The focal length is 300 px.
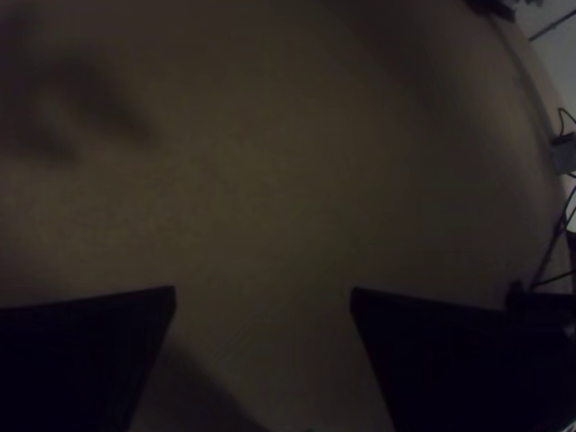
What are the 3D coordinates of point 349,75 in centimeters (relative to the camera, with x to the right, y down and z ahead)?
(6.2, -13.6, 26.6)

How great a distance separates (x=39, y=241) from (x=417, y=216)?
324 mm

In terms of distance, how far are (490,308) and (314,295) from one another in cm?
23.5

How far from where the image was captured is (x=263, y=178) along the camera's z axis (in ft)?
0.743

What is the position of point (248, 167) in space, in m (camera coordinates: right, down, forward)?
(-0.030, -0.037, 0.224)

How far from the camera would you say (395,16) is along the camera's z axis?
0.308 m

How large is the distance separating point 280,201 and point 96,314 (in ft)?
0.588

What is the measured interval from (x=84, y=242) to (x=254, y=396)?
174mm

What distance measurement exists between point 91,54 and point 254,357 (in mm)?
293

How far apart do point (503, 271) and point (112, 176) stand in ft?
1.395

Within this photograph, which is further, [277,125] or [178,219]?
[277,125]

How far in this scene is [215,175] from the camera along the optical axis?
0.709ft

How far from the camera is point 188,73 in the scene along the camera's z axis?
0.723 feet

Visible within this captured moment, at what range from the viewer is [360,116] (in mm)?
261

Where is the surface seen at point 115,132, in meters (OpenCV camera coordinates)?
(-0.131, -0.065, 0.197)

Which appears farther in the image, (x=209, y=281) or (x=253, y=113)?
(x=253, y=113)

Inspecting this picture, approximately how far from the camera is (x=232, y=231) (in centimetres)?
21.4

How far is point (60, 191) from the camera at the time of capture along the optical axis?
7.05 inches

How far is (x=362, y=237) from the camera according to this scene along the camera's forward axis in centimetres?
24.4

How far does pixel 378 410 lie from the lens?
22.9cm
